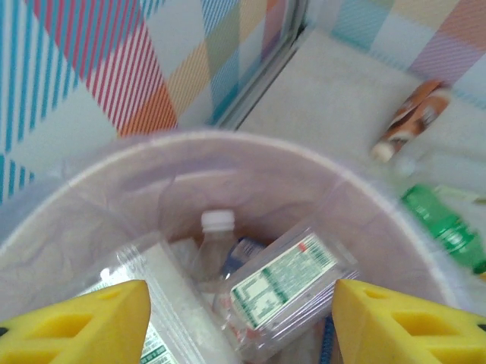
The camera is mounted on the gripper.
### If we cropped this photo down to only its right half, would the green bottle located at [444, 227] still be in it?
yes

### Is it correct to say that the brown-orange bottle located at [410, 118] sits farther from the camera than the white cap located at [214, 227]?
yes

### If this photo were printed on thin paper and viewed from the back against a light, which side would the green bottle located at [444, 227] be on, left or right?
left

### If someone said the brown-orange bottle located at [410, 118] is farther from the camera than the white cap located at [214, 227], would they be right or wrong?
right

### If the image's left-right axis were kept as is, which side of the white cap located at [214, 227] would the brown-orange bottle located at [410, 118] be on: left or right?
right

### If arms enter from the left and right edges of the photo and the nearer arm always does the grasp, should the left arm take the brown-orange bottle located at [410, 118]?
no

